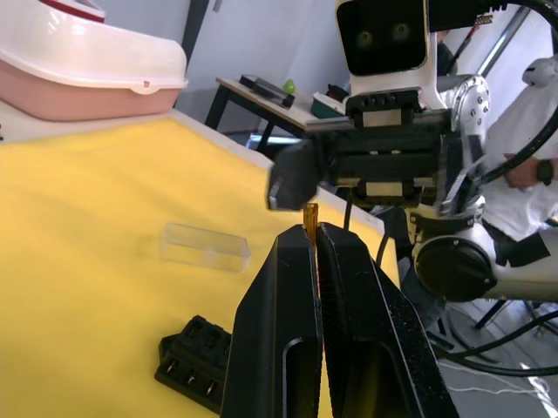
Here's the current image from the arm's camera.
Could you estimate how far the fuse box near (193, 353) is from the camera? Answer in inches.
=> About 8.9 inches.
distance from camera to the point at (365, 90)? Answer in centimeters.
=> That's 18.4 centimeters.
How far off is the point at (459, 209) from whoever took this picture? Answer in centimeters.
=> 29.4 centimeters from the camera.
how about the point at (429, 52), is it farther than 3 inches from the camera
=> yep
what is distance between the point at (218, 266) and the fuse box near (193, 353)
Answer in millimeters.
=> 132 millimeters
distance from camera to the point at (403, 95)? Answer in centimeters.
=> 16.4 centimeters from the camera.
